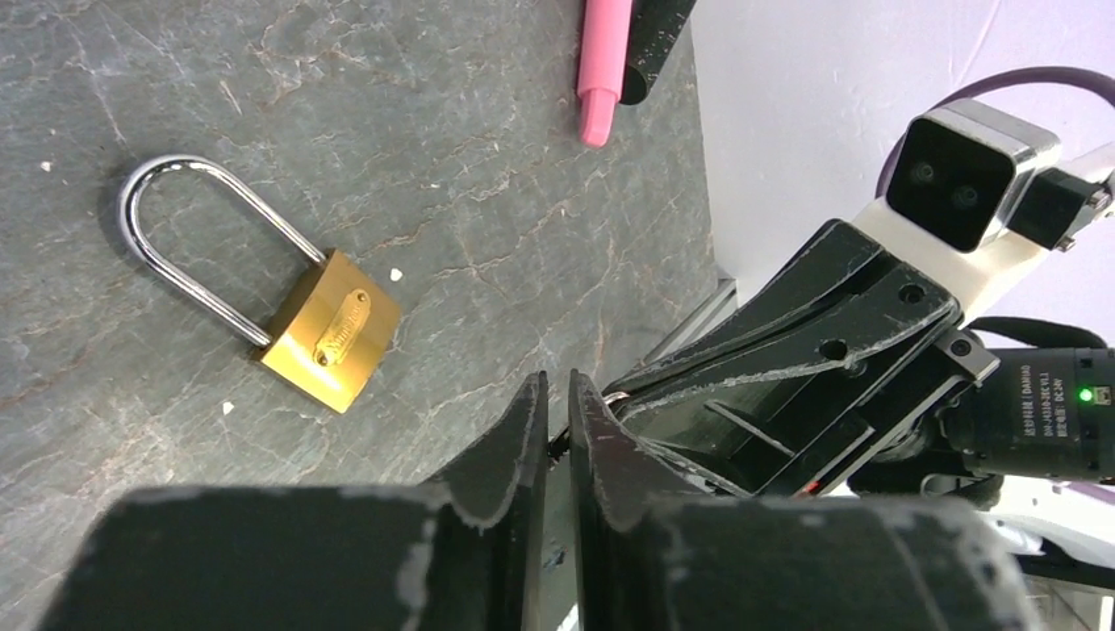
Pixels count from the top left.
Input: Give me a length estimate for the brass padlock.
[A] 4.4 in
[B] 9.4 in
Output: [A]
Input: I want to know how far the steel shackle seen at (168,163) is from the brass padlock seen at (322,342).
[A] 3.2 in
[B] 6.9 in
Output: [A]
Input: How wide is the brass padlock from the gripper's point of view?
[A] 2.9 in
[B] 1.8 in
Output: [B]
